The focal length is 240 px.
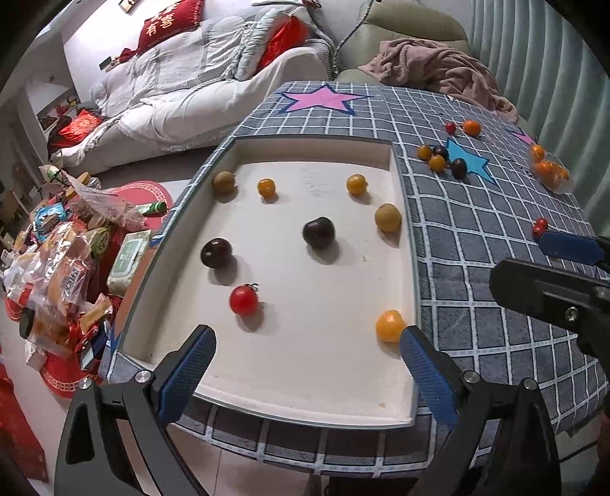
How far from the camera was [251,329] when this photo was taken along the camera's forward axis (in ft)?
0.548

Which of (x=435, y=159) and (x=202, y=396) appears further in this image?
(x=435, y=159)

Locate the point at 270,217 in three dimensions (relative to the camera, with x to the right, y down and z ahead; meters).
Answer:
(-0.036, -0.043, 0.228)

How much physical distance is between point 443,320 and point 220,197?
10.24 inches

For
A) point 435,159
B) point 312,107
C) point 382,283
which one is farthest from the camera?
point 312,107

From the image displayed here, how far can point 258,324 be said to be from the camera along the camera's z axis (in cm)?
16.9

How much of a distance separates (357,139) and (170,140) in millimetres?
1290

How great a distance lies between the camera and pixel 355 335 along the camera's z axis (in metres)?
0.161

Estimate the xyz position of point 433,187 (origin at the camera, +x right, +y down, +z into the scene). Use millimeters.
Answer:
(152, -89, 245)

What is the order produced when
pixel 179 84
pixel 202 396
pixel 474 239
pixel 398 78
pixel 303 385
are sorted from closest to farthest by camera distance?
pixel 202 396, pixel 303 385, pixel 474 239, pixel 398 78, pixel 179 84

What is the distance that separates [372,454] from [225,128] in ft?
4.118

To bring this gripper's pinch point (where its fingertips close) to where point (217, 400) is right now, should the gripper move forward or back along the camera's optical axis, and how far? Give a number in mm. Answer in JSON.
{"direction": "back", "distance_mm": 19}

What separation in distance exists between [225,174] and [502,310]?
32.0 centimetres

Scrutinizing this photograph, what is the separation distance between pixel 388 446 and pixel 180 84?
2001mm

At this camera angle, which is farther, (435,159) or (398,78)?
(398,78)

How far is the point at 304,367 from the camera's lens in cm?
15.0

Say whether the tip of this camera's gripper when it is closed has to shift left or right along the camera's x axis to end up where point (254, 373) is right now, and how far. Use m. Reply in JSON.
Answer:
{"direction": "left", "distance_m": 0.037}

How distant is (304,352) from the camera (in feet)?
0.512

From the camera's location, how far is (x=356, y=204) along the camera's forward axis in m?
0.231

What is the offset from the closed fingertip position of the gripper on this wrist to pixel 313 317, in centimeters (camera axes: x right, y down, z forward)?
(0.5, 0.7, 3.9)

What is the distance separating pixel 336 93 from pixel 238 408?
0.599 metres

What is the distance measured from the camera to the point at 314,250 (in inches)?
7.97

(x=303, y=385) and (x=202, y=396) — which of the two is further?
(x=303, y=385)

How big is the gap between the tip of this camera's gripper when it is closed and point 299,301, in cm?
4.8

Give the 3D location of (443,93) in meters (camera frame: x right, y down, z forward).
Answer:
(0.567, -0.700, 0.671)

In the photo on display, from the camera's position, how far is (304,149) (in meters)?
0.274

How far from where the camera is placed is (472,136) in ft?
1.094
